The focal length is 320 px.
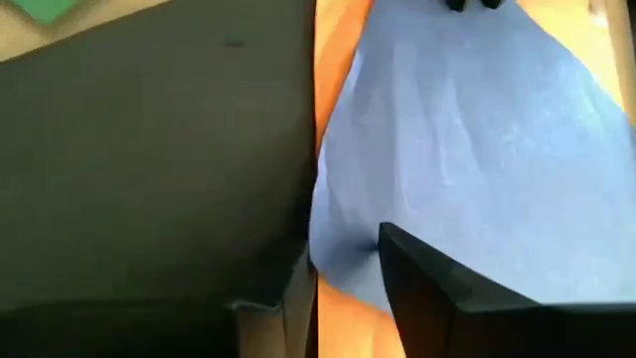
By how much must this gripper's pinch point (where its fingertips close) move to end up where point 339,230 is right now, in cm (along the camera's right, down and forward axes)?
(-0.3, -0.1, 0.3)

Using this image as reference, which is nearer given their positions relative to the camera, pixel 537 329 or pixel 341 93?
pixel 537 329

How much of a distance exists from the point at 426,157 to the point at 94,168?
12.1 centimetres

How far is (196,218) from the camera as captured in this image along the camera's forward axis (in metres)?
0.090

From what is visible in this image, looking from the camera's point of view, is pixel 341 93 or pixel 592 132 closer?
pixel 341 93

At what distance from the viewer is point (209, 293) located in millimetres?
88

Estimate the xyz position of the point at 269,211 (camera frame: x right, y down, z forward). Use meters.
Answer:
(-0.015, 0.010, 0.101)

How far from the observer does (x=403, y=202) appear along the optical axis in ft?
0.429

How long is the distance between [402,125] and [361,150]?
1.03 inches

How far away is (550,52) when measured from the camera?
212 mm

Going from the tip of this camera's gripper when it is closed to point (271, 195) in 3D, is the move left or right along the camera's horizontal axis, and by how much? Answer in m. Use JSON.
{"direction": "left", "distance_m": 0.025}

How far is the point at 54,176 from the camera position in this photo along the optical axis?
76 mm

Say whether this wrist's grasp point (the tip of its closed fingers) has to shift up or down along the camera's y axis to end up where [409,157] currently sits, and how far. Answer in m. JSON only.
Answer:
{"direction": "up", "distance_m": 0.028}

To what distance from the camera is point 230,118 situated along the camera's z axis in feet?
0.329

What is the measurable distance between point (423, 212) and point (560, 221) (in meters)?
0.100

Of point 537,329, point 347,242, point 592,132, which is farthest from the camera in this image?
point 592,132

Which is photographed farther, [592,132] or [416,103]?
[592,132]

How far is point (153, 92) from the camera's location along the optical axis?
9.1cm

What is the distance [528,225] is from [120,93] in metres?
0.185

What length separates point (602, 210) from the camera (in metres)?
0.201

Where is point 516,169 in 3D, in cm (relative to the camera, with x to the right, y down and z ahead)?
(10.5, -0.6, 17.0)

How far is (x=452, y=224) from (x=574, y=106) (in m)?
0.146

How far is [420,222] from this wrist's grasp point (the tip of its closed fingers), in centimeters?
4.0

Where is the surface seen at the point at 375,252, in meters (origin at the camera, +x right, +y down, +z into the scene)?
(0.020, 0.026, 0.117)

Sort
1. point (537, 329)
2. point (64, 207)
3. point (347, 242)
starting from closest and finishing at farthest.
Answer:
point (537, 329), point (64, 207), point (347, 242)

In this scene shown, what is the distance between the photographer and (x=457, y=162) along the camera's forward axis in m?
0.151

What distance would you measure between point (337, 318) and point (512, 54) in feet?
0.601
